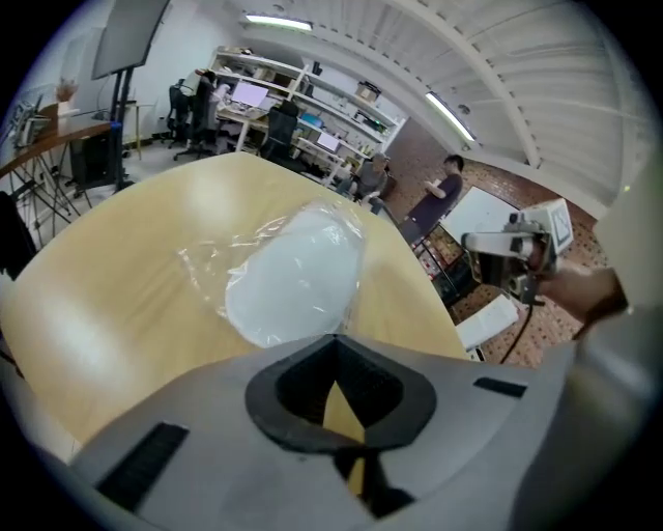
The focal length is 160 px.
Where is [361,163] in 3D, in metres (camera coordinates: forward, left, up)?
(2.931, -0.581, 2.016)

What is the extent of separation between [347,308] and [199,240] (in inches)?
6.93

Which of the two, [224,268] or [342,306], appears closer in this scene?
[224,268]

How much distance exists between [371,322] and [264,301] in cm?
12.2

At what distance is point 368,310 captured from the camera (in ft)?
0.61

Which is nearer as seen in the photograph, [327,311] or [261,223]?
[327,311]

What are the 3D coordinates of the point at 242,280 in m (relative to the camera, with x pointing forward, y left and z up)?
(0.130, 0.082, -0.018)

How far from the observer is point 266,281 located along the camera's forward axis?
141 mm

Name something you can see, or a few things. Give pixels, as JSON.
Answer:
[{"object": "slipper", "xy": [290, 275]}, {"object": "bag", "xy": [352, 279]}]

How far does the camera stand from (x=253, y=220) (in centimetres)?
19.9

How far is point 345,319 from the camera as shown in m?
0.16

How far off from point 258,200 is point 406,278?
321 millimetres

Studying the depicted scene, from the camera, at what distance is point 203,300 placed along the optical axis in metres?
0.10

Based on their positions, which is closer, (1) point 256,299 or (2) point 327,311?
(1) point 256,299

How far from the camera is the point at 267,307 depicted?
12.5 cm

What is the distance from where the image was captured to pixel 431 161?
364.7 cm

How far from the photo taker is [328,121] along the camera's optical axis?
131.88 inches

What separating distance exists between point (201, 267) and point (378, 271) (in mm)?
253
